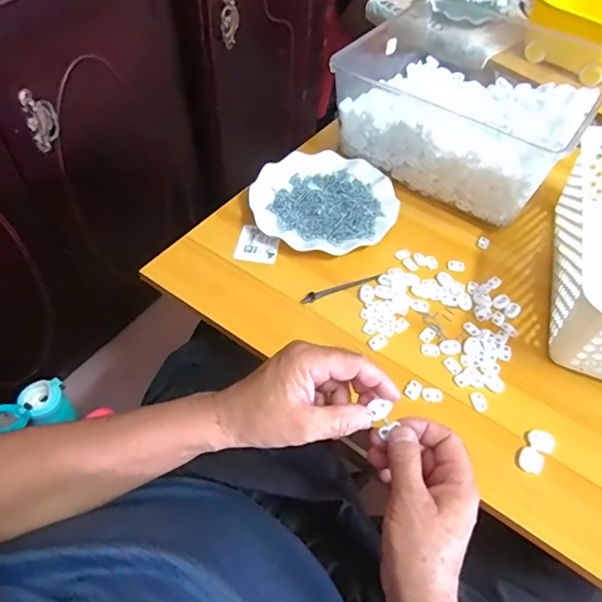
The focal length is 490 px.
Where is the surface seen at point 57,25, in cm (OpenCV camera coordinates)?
(-31.0, -35.2, 62.8)

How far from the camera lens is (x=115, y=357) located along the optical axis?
3.545ft

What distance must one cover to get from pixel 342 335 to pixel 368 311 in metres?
0.04

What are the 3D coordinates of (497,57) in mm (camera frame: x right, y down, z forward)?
(376, -466, 930)

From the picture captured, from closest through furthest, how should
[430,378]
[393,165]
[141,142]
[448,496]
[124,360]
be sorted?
[448,496], [430,378], [393,165], [141,142], [124,360]

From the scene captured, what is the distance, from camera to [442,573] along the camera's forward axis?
1.074ft

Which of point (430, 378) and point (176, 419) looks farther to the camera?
point (430, 378)

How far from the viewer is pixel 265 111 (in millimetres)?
1083

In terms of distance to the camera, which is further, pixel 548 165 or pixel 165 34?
pixel 165 34

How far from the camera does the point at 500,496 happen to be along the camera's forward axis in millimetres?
435

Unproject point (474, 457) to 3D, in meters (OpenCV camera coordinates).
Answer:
(0.158, 0.142, 0.453)

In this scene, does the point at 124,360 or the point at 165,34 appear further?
the point at 124,360

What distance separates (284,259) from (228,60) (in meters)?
0.52

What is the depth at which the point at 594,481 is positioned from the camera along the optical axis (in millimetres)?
434

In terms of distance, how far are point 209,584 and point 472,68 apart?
98.1 cm

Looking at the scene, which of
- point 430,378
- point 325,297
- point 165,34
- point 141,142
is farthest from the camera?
point 141,142

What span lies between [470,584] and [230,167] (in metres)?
0.91

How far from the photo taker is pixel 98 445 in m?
0.37

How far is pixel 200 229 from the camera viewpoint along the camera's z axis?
23.95 inches

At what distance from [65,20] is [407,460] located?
66.8cm

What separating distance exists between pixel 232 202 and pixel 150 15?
38.1 cm

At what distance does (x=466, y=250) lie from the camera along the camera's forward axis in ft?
2.01

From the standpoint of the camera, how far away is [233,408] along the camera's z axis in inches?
14.70
